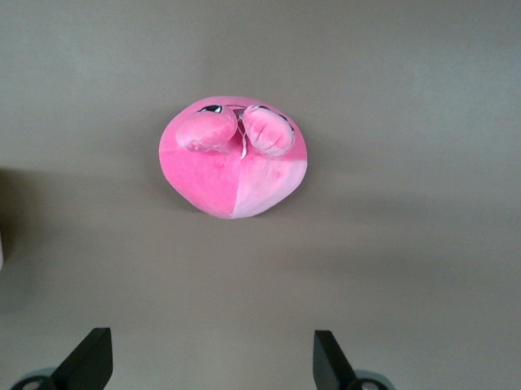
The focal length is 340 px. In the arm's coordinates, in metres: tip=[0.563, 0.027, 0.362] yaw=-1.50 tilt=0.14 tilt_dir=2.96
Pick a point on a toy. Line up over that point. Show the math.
Toy: at (232, 152)
Spot straight below the gripper: (234, 214)
Offset right in the picture ≈ -0.001 m
Offset up in the picture ≈ 0.072 m
Picture right, in the arm's axes = (cos(yaw), sin(yaw)) = (cos(-1.50), sin(-1.50)) = (0.071, -0.997)
Picture up, in the arm's axes = (-sin(yaw), cos(yaw)) = (0.997, 0.071)
Move = offset right · picture right + offset up · picture up = -0.001 · (0.071, -0.997) + 0.072 · (0.997, 0.071) = (0.072, 0.006) m
New position = tip + move = (0.563, 0.027) + (0.072, 0.006) = (0.635, 0.033) m
Distance to move = √(0.072² + 0.006²) = 0.072 m
Already lined up (within 0.02 m)? 0.072 ≥ 0.02, so no
